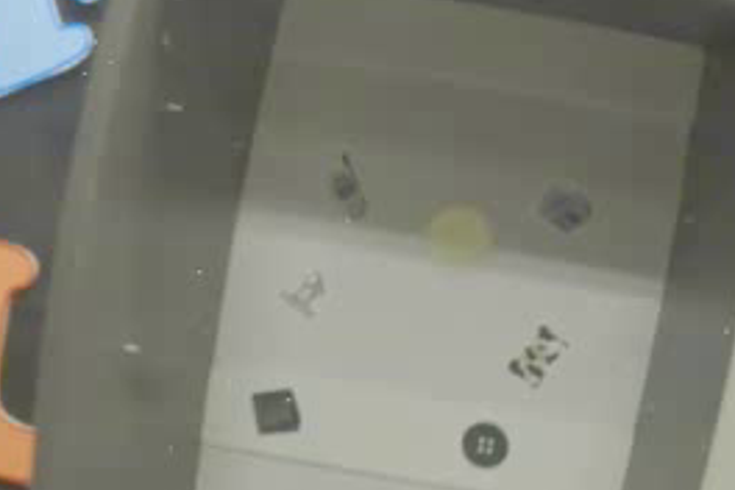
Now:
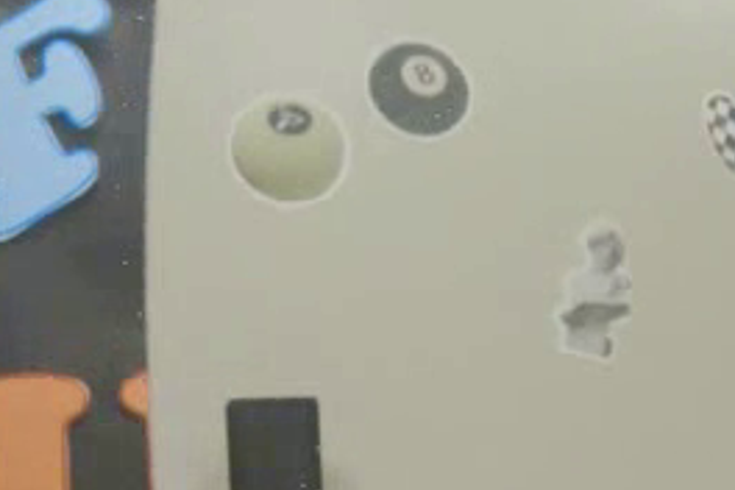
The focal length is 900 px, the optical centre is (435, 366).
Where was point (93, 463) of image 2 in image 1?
[26, 336]
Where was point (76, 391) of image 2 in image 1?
[26, 262]
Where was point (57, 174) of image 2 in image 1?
[50, 44]
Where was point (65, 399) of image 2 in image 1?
[15, 269]
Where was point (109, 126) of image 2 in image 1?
[110, 5]
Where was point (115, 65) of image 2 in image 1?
out of view
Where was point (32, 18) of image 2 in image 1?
out of view
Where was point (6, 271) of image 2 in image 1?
out of view
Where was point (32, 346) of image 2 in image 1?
out of view
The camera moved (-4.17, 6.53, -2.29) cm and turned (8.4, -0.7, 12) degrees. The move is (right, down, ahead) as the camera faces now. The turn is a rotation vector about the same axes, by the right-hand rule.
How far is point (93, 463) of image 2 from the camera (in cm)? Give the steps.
In image 1: (26, 336)
Lens distortion: too large to triangulate
Depth by eye ≈ 89.5 cm
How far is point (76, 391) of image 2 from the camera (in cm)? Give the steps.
In image 1: (26, 262)
Lens distortion: too large to triangulate
Depth by eye ≈ 90.1 cm
